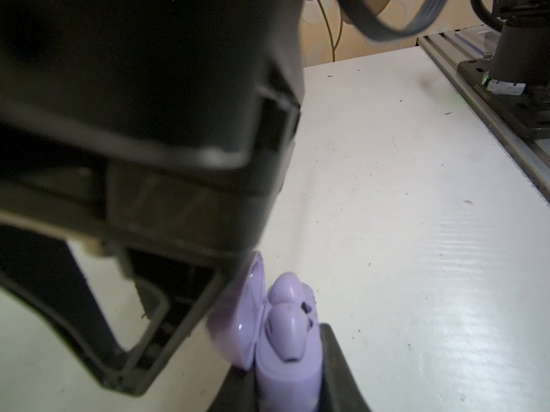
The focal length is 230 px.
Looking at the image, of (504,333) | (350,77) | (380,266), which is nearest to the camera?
(504,333)

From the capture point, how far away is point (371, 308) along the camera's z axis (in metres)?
0.141

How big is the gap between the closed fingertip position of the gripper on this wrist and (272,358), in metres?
0.028

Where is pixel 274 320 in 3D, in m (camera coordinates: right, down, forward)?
(0.000, 0.034, 0.073)

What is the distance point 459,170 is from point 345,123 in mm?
149

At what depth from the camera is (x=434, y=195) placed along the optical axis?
0.608ft

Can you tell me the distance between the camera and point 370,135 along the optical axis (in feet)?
0.888

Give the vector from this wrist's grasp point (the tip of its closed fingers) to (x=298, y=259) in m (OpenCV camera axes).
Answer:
(0.013, -0.012, 0.085)

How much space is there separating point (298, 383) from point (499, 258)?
0.522 ft

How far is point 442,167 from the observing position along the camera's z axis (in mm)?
206

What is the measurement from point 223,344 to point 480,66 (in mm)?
442

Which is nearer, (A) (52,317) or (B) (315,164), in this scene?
(A) (52,317)

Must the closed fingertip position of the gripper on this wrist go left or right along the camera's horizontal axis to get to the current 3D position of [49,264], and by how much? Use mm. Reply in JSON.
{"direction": "left", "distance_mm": 61}

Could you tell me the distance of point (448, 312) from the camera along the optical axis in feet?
0.418

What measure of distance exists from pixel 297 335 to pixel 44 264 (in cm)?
6.8

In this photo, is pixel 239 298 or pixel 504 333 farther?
pixel 504 333

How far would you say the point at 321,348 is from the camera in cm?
7.3

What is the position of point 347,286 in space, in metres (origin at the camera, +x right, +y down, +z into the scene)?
(0.050, 0.051, 0.154)

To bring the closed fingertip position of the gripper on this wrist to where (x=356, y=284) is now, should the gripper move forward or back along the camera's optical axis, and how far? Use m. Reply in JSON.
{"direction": "forward", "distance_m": 0.059}

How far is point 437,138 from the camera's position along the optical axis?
0.770 ft

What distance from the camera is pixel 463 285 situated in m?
0.135

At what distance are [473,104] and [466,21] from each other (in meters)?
0.351

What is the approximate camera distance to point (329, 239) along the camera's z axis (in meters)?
0.184

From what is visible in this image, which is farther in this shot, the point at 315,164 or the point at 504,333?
the point at 315,164

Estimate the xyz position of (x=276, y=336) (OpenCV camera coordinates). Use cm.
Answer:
(0.1, 3.7, 7.0)

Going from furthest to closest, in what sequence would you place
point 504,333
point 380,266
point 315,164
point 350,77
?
point 350,77 → point 315,164 → point 380,266 → point 504,333
